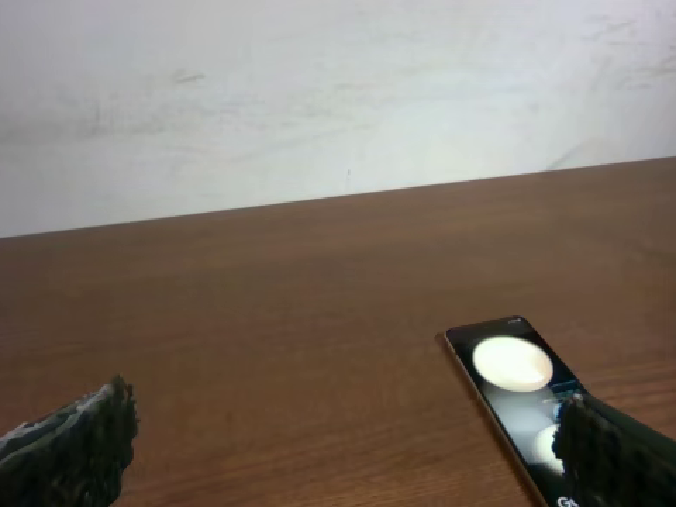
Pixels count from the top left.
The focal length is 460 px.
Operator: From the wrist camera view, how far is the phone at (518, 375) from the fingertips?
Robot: Around 261 mm to the phone at (518, 375).
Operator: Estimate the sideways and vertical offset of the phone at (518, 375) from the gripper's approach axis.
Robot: It's 116 mm to the right and 147 mm down in the gripper's frame.
